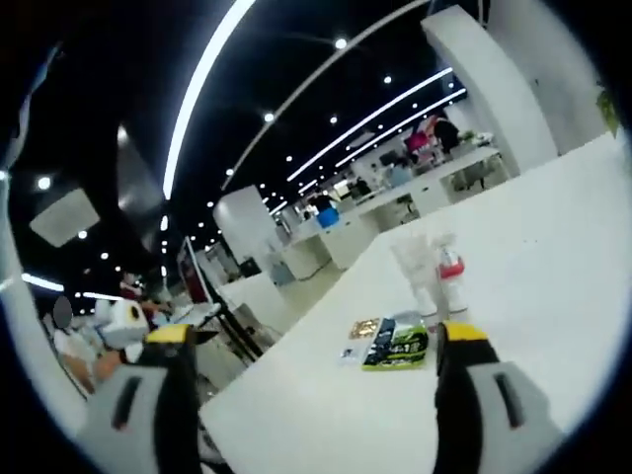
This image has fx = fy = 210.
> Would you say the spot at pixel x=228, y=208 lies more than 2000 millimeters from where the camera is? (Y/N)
Y
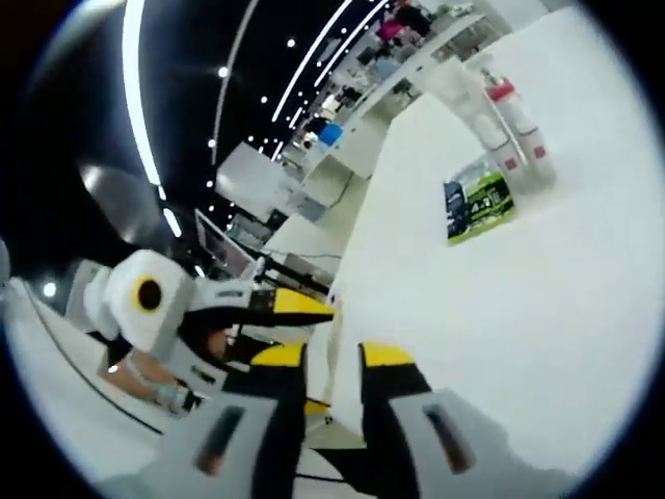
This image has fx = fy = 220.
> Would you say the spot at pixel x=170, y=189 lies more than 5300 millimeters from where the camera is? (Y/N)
N
